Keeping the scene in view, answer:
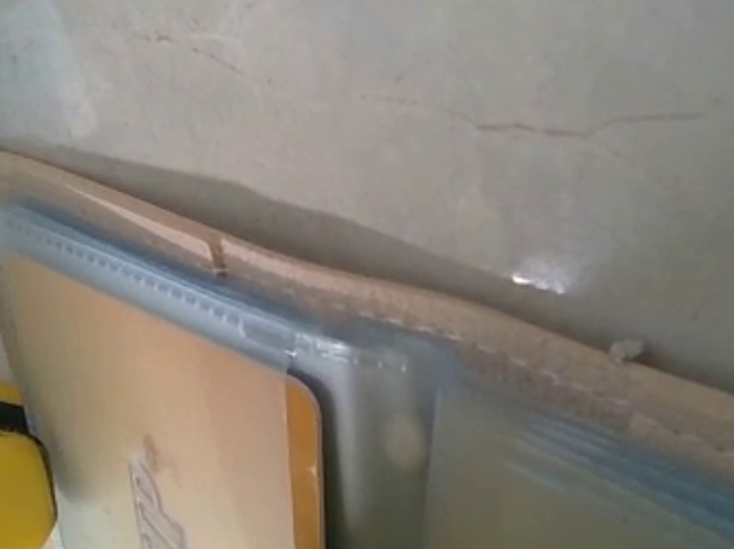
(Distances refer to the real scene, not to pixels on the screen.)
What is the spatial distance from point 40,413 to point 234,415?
0.051m

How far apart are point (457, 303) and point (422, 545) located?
2.3 centimetres

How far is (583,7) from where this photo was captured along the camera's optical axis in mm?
60

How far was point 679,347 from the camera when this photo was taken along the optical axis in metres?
0.064

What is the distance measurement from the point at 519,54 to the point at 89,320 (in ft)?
0.205

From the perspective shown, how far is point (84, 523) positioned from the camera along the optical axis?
0.414 ft

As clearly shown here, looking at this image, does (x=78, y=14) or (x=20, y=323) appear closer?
(x=78, y=14)

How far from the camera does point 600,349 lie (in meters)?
0.068

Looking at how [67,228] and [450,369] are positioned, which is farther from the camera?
[67,228]

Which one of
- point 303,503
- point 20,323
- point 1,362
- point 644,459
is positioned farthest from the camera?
point 1,362

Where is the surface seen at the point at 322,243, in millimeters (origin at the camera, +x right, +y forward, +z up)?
(-4, 84, 3)

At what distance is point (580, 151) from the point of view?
0.064m

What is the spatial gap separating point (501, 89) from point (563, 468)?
0.094ft

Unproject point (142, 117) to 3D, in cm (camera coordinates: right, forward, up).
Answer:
(-2.5, 9.5, 1.7)

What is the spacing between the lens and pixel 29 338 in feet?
0.384

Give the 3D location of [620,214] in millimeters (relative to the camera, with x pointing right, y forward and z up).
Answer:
(18, 64, 4)

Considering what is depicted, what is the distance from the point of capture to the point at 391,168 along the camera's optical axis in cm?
7.6

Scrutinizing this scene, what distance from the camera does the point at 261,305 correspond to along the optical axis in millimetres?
81

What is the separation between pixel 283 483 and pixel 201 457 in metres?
0.013

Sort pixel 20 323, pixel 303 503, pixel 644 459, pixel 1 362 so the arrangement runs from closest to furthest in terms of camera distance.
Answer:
1. pixel 644 459
2. pixel 303 503
3. pixel 20 323
4. pixel 1 362

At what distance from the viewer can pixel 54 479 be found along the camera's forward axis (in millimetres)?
130

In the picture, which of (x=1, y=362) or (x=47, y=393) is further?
(x=1, y=362)
